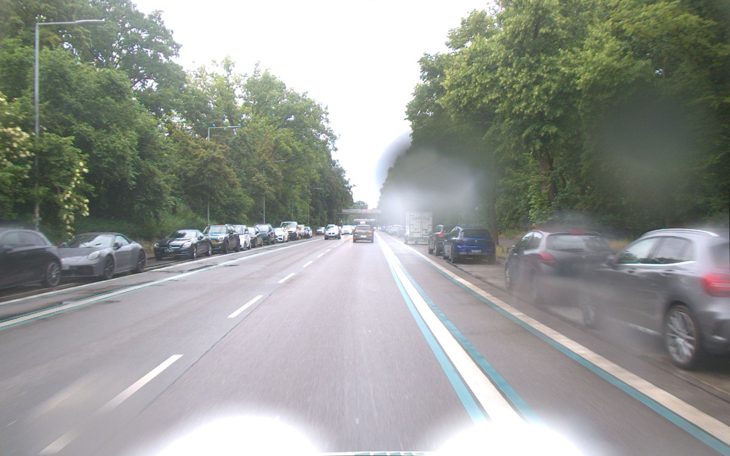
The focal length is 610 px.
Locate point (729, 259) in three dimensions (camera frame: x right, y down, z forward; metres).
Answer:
(3.73, 0.35, 6.38)

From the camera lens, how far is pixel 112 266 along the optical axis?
1770 centimetres

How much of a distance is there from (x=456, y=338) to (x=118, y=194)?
2811cm

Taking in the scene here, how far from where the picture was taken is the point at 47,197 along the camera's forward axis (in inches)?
854

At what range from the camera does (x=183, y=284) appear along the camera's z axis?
50.7ft

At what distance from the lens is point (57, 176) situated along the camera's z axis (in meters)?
21.1

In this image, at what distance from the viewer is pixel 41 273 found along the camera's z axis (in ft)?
48.9

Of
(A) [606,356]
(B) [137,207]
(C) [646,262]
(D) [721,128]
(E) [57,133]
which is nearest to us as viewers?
(A) [606,356]

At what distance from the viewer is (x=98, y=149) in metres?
23.5

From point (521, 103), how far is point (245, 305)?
50.3 ft

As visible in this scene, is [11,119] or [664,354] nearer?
[664,354]

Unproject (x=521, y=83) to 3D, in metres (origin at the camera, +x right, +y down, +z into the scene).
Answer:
(5.61, -5.00, 22.92)

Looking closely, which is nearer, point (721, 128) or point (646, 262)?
point (646, 262)

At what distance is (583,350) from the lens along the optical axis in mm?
7480

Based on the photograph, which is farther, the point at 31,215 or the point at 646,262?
the point at 31,215

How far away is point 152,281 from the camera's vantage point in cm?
1642

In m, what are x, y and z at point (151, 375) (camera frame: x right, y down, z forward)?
(-2.19, 1.44, 6.11)

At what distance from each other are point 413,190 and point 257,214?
19968 mm

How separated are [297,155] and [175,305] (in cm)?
6852

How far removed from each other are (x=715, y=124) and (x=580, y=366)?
56.8ft

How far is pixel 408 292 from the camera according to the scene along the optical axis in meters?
13.7

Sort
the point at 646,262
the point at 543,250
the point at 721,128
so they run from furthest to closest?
the point at 721,128, the point at 543,250, the point at 646,262

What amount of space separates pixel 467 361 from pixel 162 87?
54.0m
